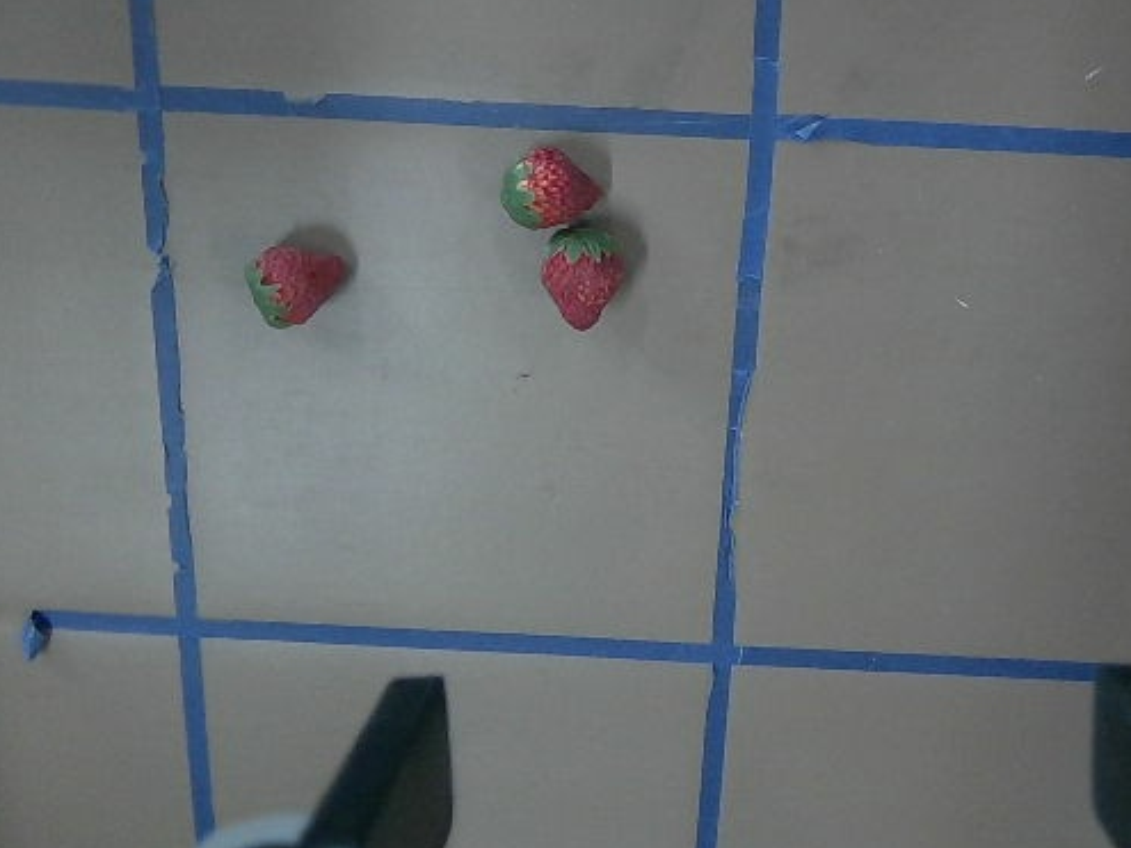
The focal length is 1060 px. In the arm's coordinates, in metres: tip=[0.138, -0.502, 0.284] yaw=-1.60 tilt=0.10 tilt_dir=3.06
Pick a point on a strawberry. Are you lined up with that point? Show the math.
Strawberry: pixel (581, 264)
Spot straight below the gripper: (723, 315)
Gap right in the image ≈ -0.055 m
Gap up in the image ≈ 0.027 m
Image right, in the arm's axes = (cos(yaw), sin(yaw)) = (cos(-1.60), sin(-1.60)) = (-0.029, -1.000)
Image up, in the arm's axes = (-sin(yaw), cos(yaw)) = (1.000, -0.029)
Move = gap right * image right + gap up * image up = -0.055 * (-0.029, -1.000) + 0.027 * (1.000, -0.029) = (0.029, 0.054) m
Goal = tip + move = (0.138, -0.502) + (0.029, 0.054) = (0.167, -0.448) m
Distance to move = sqrt(0.029^2 + 0.054^2) = 0.061 m
Lined up (within 0.02 m)? 0.061 >= 0.02, so no
